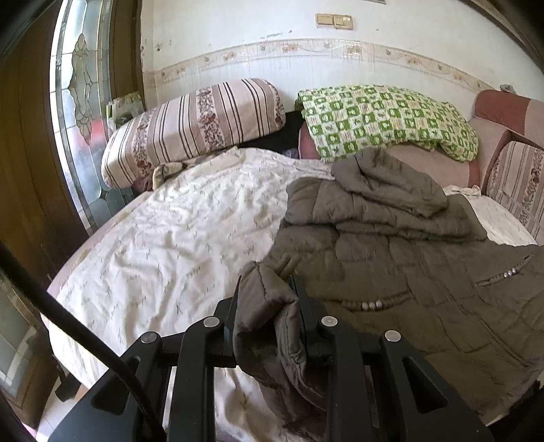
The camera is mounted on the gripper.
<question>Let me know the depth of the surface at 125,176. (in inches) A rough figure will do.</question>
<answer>26 in.</answer>
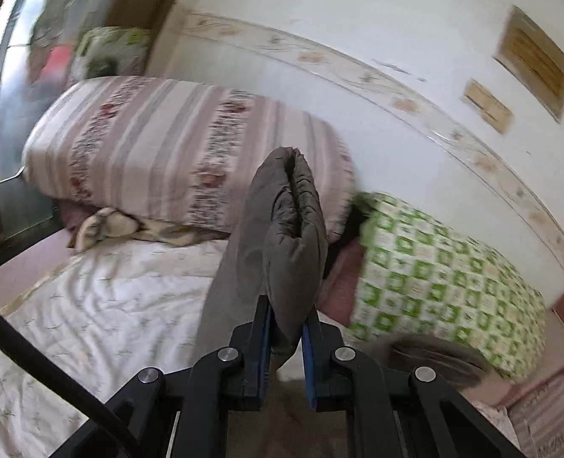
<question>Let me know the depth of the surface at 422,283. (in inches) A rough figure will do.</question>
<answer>18 in.</answer>
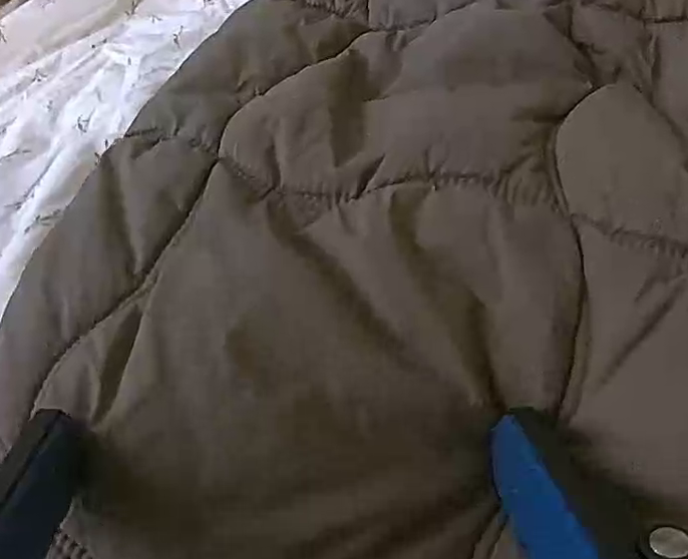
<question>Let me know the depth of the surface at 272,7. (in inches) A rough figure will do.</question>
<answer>9 in.</answer>
